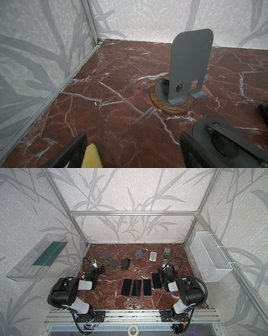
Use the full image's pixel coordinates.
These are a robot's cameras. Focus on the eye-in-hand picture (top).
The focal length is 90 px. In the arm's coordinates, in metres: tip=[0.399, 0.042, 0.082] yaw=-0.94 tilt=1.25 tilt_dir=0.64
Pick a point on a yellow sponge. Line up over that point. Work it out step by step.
Yellow sponge: pixel (91, 155)
Where the gripper would land: (134, 154)
Gap right in the image ≈ -0.059 m
Gap up in the image ≈ -0.004 m
Image right, in the arm's axes = (cos(yaw), sin(yaw)) = (cos(-0.94), sin(-0.94)) = (0.590, -0.808)
Image up, in the arm's axes = (-sin(yaw), cos(yaw)) = (0.808, 0.590)
Move = gap right · image right + gap up · image up = -0.059 · (0.590, -0.808) + (-0.004) · (0.808, 0.590) = (-0.038, 0.045) m
Goal = tip + move = (0.399, 0.042) + (-0.038, 0.045) = (0.361, 0.087) m
Length of the move = √((-0.038)² + 0.045²) = 0.059 m
Lined up before the move (within 0.02 m)? 0.059 ≥ 0.02, so no
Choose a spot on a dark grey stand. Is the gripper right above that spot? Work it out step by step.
Dark grey stand: pixel (217, 138)
Where the gripper would land: (134, 154)
Gap right in the image ≈ 0.133 m
Gap up in the image ≈ 0.016 m
Image right, in the arm's axes = (cos(yaw), sin(yaw)) = (cos(-0.94), sin(-0.94)) = (0.590, -0.808)
Image up, in the arm's axes = (-sin(yaw), cos(yaw)) = (0.808, 0.590)
Move = gap right · image right + gap up · image up = 0.133 · (0.590, -0.808) + 0.016 · (0.808, 0.590) = (0.091, -0.098) m
Goal = tip + move = (0.399, 0.042) + (0.091, -0.098) = (0.490, -0.056) m
Length of the move = √(0.091² + (-0.098)²) = 0.134 m
Lined up (within 0.02 m)? 0.134 ≥ 0.02, so no
